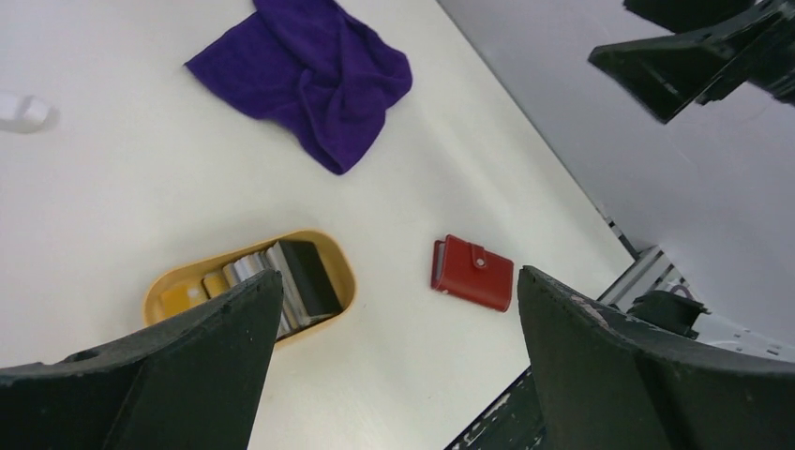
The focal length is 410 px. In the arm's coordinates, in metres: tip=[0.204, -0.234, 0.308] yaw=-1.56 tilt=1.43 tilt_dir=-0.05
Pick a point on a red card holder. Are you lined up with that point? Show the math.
Red card holder: pixel (471, 272)
Going straight down, the gripper lands at: (281, 392)
Gap right in the image ~ 0.212 m
Gap up in the image ~ 0.152 m
Image right, in the arm's axes = (cos(yaw), sin(yaw)) = (cos(-1.56), sin(-1.56)) = (0.011, -1.000)
Image up, in the arm's axes = (-sin(yaw), cos(yaw)) = (1.000, 0.011)
Move = gap right * image right + gap up * image up = 0.212 * (0.011, -1.000) + 0.152 * (1.000, 0.011) = (0.154, -0.210) m
New position = tip + move = (0.204, -0.234) + (0.154, -0.210) = (0.358, -0.444) m
Distance to move = sqrt(0.154**2 + (-0.210)**2) = 0.260 m
Lined up (within 0.02 m)? 0.260 >= 0.02, so no
